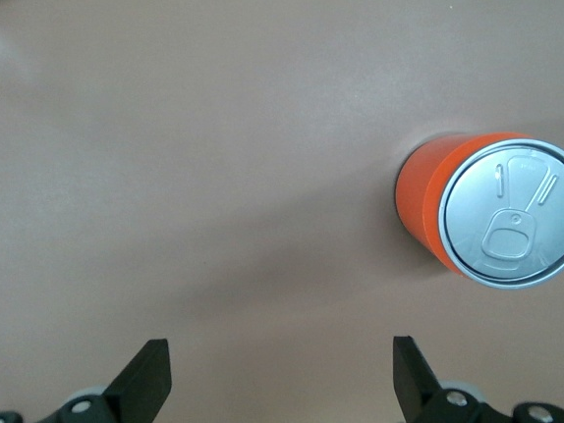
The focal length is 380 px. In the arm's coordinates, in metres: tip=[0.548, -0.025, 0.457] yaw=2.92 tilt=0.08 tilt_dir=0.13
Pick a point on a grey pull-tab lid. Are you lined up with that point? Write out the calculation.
Grey pull-tab lid: at (517, 202)
Where the gripper would land: (317, 202)
Gap right in the image ~ 0.224 m
Gap up in the image ~ 0.023 m
Image right, in the arm's axes = (cos(yaw), sin(yaw)) = (cos(2.92), sin(2.92)) = (-0.976, 0.220)
Image up, in the arm's axes = (-sin(yaw), cos(yaw)) = (-0.220, -0.976)
Move = gap right * image right + gap up * image up = 0.224 * (-0.976, 0.220) + 0.023 * (-0.220, -0.976) = (-0.224, 0.027) m
Goal = tip + move = (0.548, -0.025) + (-0.224, 0.027) = (0.324, 0.002) m
Length of the move = sqrt((-0.224)**2 + 0.027**2) = 0.226 m
Lined up (within 0.02 m)? 0.226 >= 0.02, so no
